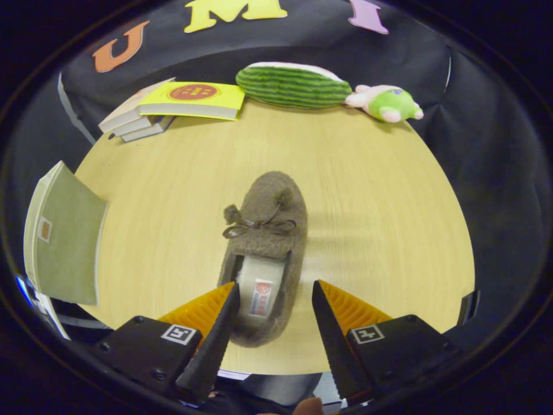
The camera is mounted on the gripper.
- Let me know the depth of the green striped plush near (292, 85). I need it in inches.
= 13.5
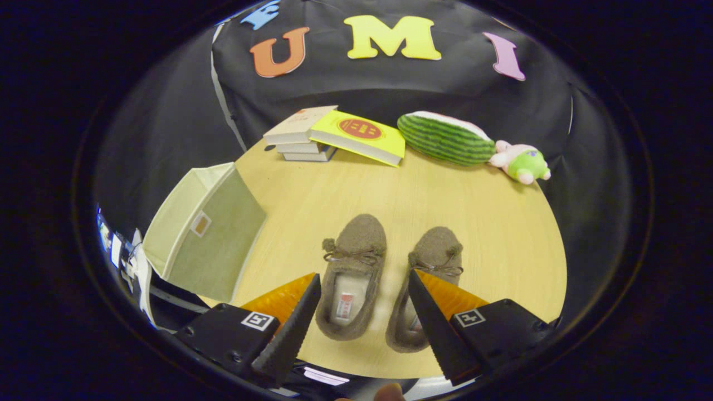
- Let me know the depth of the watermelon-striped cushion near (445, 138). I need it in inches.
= 16.4
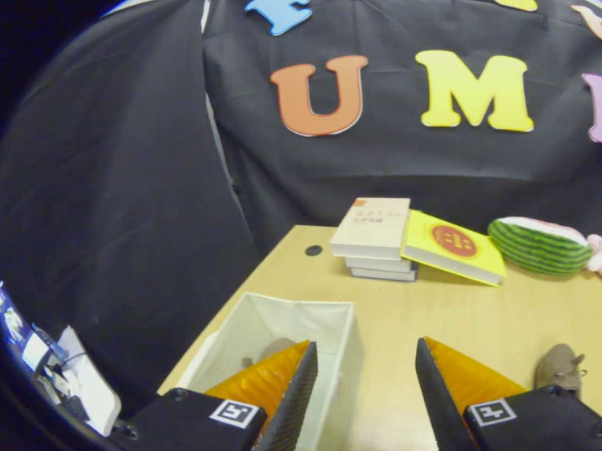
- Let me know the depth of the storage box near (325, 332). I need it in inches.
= 14.5
